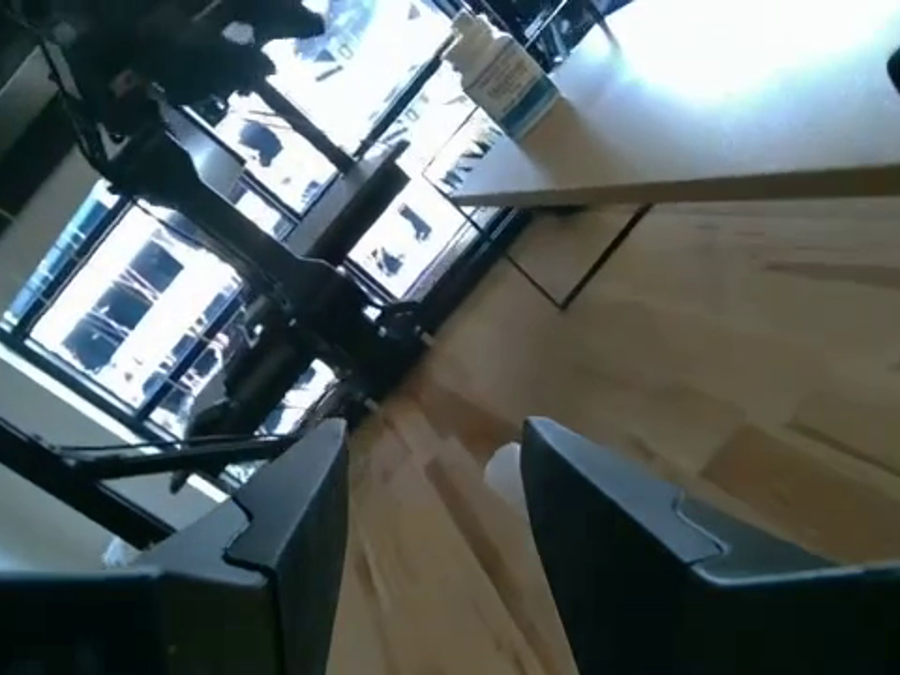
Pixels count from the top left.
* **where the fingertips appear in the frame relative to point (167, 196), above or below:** Below
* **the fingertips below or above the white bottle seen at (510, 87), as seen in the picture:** Below
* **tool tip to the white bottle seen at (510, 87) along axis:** 37.8 cm
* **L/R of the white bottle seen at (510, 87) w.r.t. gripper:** Right
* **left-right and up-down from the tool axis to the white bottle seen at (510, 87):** Right by 7.8 cm; up by 7.0 cm
